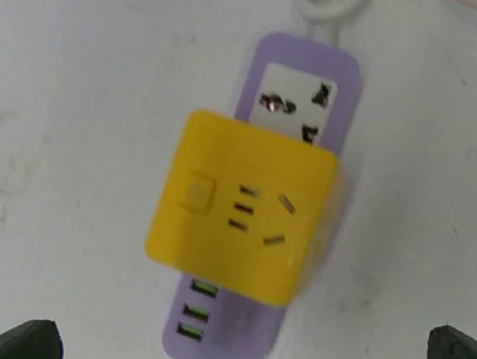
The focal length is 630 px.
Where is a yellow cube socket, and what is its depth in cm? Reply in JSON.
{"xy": [246, 212], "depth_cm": 23.0}
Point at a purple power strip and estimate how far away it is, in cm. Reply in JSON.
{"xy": [242, 324], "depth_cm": 31.7}
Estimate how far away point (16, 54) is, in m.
0.330
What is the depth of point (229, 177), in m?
0.230
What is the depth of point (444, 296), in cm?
30.8
